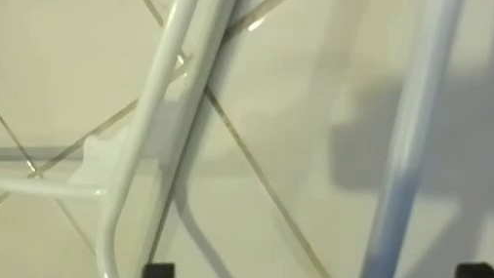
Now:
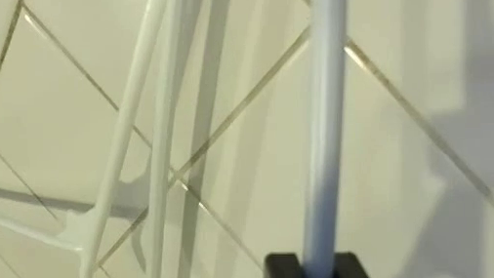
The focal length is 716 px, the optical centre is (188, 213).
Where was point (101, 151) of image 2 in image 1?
out of view
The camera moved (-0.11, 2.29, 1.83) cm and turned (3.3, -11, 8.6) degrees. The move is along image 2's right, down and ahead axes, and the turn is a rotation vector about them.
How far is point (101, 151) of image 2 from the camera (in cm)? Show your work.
Match in image 1: out of view, so can't triangulate
Depth ≈ 34.8 cm
